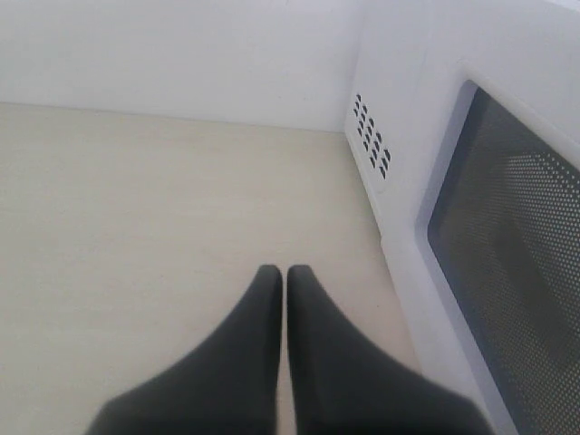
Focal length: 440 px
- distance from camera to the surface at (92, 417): 28.0 cm
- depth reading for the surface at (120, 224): 44.3 cm
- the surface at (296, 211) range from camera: 49.6 cm
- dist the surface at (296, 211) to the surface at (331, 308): 40.7 cm
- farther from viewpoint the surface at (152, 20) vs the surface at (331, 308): The surface at (152, 20)
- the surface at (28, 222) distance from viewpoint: 43.2 cm
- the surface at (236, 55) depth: 60.5 cm
